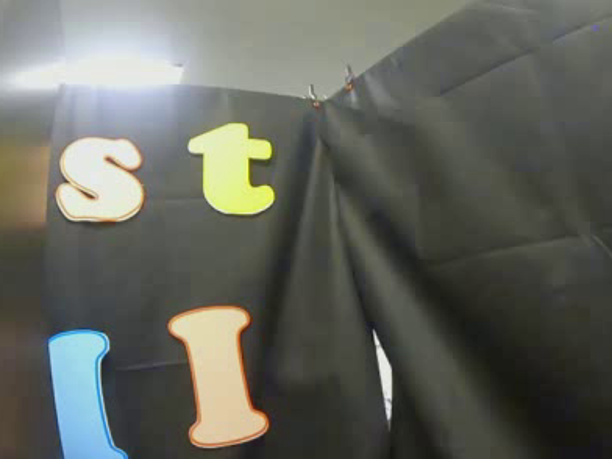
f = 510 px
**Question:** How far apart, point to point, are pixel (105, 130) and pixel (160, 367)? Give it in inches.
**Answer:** That's roughly 24.1 inches.

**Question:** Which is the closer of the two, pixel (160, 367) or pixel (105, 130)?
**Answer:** Pixel (160, 367) sits closer.

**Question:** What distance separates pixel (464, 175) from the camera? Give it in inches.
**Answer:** Pixel (464, 175) sits about 31.4 inches away.

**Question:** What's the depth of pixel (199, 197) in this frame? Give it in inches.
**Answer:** It's about 43.1 inches away.

